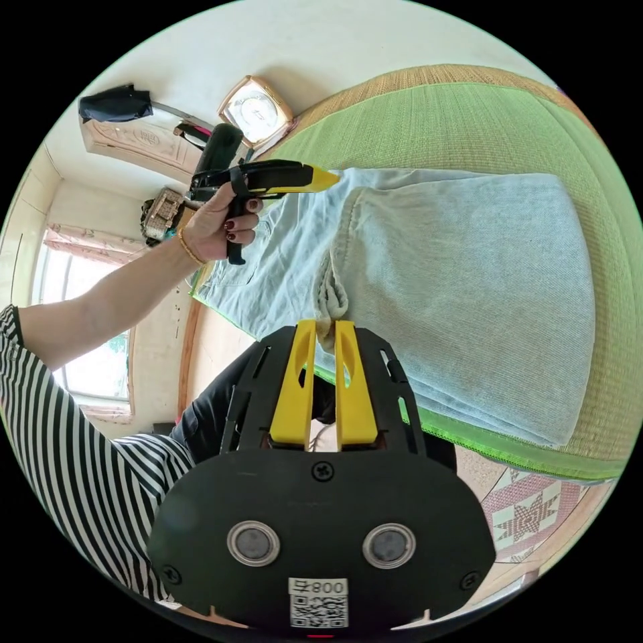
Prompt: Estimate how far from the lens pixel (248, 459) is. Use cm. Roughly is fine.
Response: 5 cm

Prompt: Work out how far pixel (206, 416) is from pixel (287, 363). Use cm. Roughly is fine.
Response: 29 cm

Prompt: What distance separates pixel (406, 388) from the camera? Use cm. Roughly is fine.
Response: 8 cm

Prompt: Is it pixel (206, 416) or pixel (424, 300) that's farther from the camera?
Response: pixel (206, 416)

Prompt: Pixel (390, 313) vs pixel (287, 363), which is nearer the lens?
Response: pixel (287, 363)

